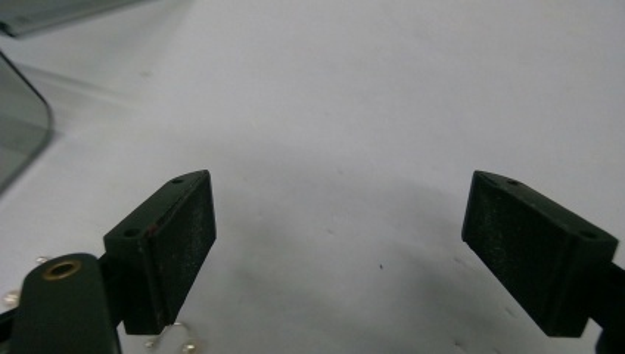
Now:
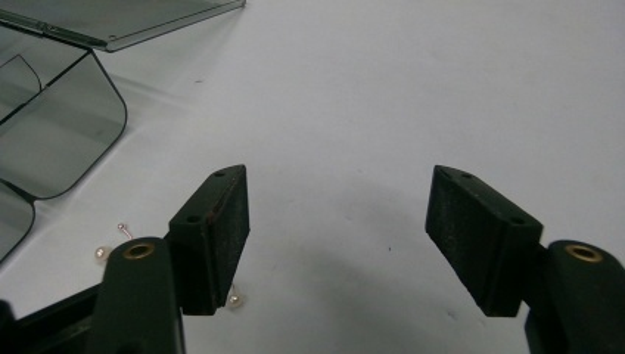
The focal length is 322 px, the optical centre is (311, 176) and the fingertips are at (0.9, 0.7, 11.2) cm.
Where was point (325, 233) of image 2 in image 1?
[302, 252]
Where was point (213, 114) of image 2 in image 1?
[163, 112]
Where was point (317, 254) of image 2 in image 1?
[294, 279]
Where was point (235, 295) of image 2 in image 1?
[191, 342]
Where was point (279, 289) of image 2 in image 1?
[247, 328]
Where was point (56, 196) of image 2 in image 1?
out of view
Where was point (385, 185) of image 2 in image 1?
[372, 187]
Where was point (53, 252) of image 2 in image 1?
out of view
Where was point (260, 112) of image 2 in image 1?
[220, 108]
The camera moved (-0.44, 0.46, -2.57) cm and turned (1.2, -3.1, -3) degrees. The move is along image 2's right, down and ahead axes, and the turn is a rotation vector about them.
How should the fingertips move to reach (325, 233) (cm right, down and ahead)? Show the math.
Same point in image 1: (302, 252)
Lens distortion: small
With the camera's turn undone = (302, 252) rotated by (-1.2, 3.1, 3) degrees = (315, 259)
Disparity in y = 259 - 233 = 26 px
Pixels from centre = 259 - 176 = 83 px
Depth = (focal length × move down - pixels from centre × move ahead) / disparity = (322 × 0.46 - 83 × (-2.57)) / 26 = (148.12 - (-213.31)) / 26 = 361.43 / 26 = 13.9 cm
Right of the camera = (x - centre x) × depth / focal length = (325 - 311) × 13.9 / 322 = 0.6 cm
Down from the camera = (y - centre y) × depth / focal length = (233 - 176) × 13.9 / 322 = 2.5 cm
From the fingertips = (right, down, depth) - fingertips = (0.6, 2.5, 13.9) - (0.9, 0.7, 11.2) = (-0.3, 1.8, 2.7) cm
Between the fingers? no
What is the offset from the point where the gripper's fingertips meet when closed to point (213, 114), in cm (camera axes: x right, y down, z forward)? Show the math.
Same point in image 1: (163, 112)
Lens distortion: small
With the camera's turn undone = (163, 112) rotated by (-1.2, 3.1, 3) degrees = (187, 113)
Disparity in x = 187 - 213 = -26 px
Pixels from centre = 187 - 311 = -124 px
Depth = (focal length × move right - pixels from centre × move ahead) / disparity = (322 × (-0.44) - (-124) × (-2.57)) / (-26) = (-141.68 - 318.68) / (-26) = -460.36 / (-26) = 17.7 cm
Right of the camera = (x - centre x) × depth / focal length = (213 - 311) × 17.7 / 322 = -5.4 cm
Down from the camera = (y - centre y) × depth / focal length = (114 - 176) × 17.7 / 322 = -3.4 cm
From the fingertips = (right, down, depth) - fingertips = (-5.4, -3.4, 17.7) - (0.9, 0.7, 11.2) = (-6.3, -4.1, 6.5) cm
Between the fingers? no
